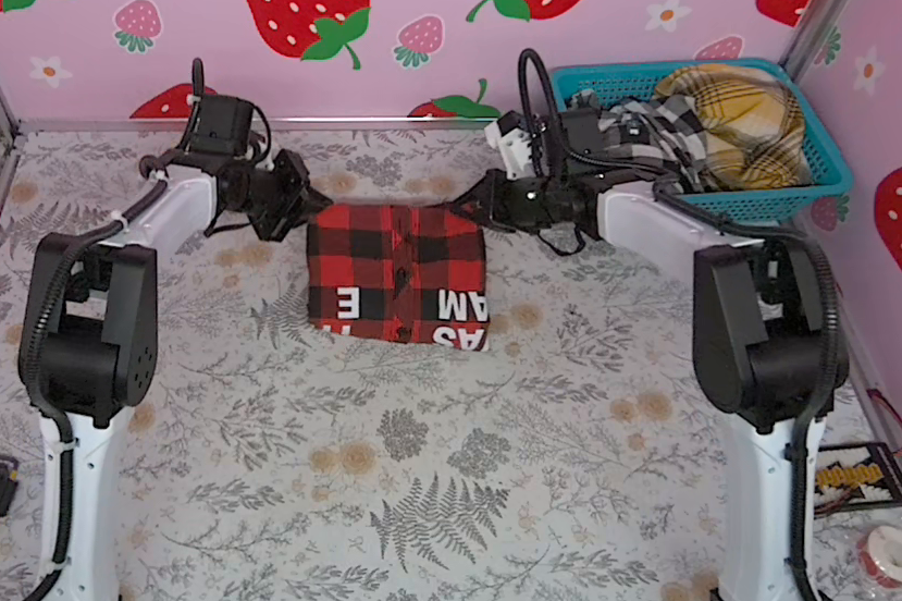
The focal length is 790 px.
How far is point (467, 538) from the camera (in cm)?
85.0
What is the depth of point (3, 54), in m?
1.17
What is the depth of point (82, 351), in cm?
60.5
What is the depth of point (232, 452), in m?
0.91
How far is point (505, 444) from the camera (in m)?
0.91
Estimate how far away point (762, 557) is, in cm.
63.1
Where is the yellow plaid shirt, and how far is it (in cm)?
(755, 126), 108.6 cm
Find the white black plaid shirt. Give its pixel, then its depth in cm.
(663, 133), 110.0 cm
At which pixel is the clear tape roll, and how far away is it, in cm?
(889, 554), 82.6 cm
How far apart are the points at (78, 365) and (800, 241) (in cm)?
56.0
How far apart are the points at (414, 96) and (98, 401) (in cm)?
75.7
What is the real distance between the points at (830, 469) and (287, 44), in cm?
85.8
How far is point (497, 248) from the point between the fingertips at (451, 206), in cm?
10.7
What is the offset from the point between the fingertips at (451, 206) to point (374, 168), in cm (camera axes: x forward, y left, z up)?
14.7, 9.3, 5.6
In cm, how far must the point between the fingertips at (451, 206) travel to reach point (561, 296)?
18.8
